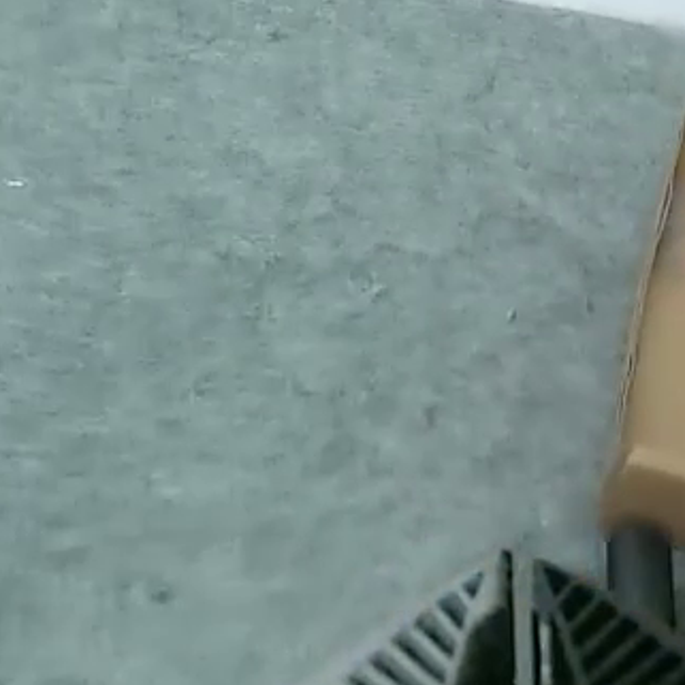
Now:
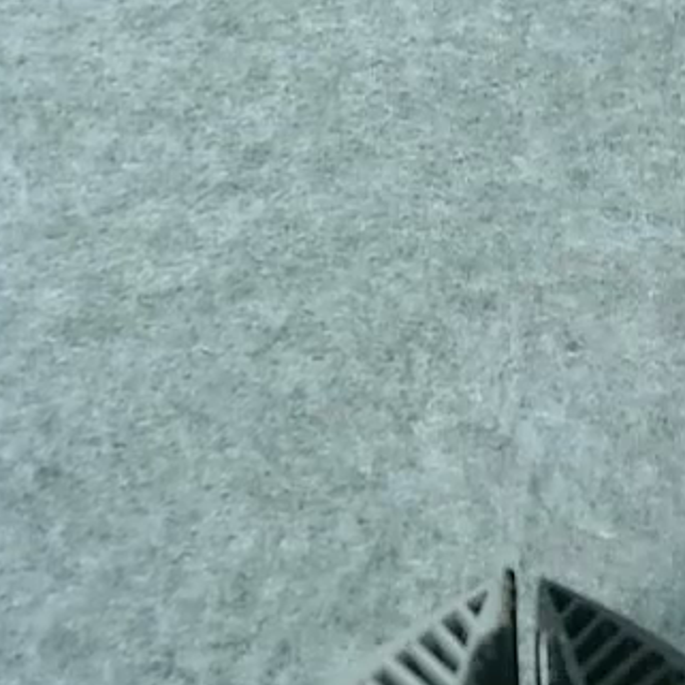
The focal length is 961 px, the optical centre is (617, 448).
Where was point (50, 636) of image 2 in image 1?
out of view
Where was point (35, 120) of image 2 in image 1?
out of view
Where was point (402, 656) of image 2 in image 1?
on the gripper
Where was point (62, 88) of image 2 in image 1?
out of view
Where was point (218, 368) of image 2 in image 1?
out of view
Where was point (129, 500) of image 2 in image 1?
out of view
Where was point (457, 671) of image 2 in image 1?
on the gripper
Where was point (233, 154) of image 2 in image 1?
out of view
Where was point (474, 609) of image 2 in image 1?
on the gripper
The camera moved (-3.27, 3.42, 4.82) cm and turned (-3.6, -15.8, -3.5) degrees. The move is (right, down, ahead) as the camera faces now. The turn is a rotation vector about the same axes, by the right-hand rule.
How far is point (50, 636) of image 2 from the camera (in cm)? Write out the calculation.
In image 1: out of view, so can't triangulate
Depth ≈ 17.5 cm
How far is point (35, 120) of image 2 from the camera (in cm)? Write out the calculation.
In image 1: out of view, so can't triangulate
Depth ≈ 23.5 cm
